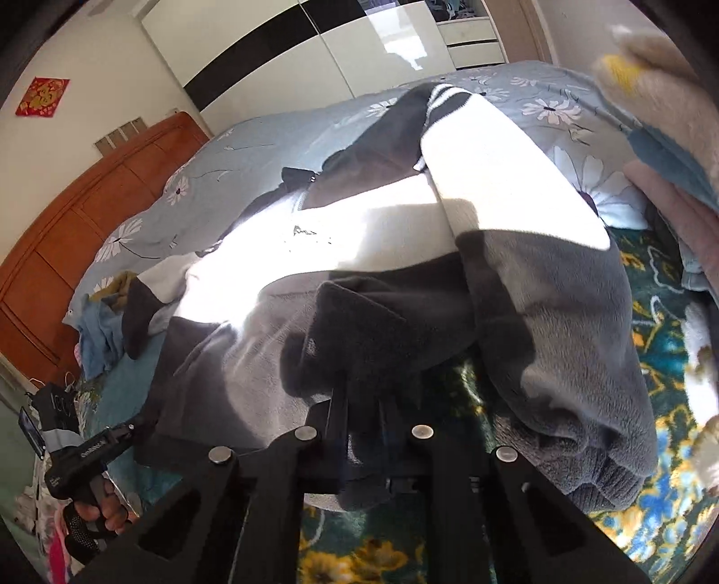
Input: point x=246, y=407 or point x=246, y=226 nearer to camera
Output: Point x=246, y=407
Input: Give the depth of point x=408, y=152 relative to the camera.
Output: ~28cm
Input: How far does the camera sit from point x=370, y=81?
Output: ~130cm
Input: Estimate the real-world distance between point x=408, y=152 and point x=212, y=112.
Output: ~212cm
